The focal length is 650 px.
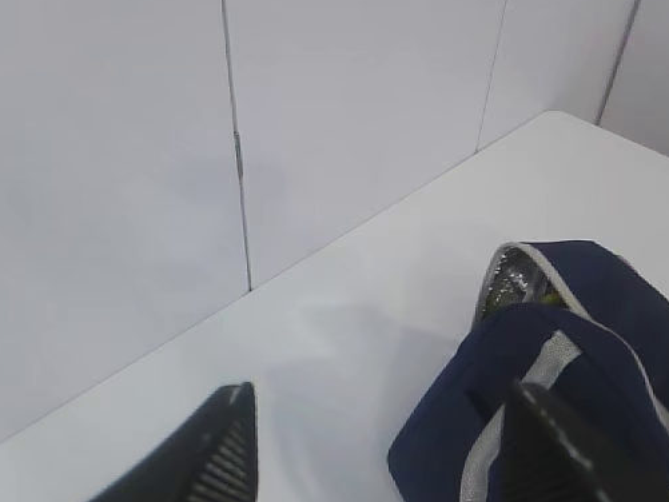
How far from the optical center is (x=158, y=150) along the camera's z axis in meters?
0.502

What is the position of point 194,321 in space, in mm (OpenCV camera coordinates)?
(-136, 68, 646)

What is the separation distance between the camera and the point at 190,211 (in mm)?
560

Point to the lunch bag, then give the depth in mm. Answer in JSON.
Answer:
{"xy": [633, 318], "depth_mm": 410}

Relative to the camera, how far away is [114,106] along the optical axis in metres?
0.457

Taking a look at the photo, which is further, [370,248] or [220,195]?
[370,248]

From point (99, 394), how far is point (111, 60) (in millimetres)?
301

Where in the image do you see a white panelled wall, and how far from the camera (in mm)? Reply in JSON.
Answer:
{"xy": [140, 159], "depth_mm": 496}

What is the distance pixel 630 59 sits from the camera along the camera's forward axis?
40.48 inches

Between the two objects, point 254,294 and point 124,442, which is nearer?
point 124,442

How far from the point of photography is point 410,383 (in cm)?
60.3

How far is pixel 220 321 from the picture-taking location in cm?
65.9

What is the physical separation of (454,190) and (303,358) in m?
0.331

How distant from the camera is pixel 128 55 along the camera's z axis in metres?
0.443

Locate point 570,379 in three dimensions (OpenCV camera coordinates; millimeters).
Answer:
(130, 71, 356)

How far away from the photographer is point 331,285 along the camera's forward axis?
700 mm

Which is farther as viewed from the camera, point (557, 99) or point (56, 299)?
point (557, 99)

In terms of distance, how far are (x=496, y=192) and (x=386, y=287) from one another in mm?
231

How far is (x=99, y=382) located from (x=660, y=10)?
2.985ft
